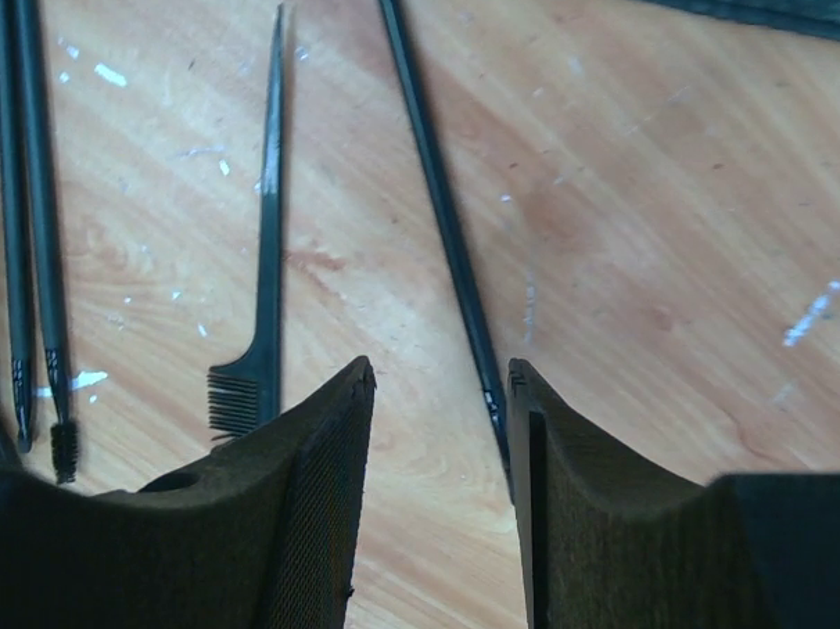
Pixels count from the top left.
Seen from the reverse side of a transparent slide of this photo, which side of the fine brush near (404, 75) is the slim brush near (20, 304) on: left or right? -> Right.
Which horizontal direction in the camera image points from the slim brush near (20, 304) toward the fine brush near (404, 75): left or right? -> Right.
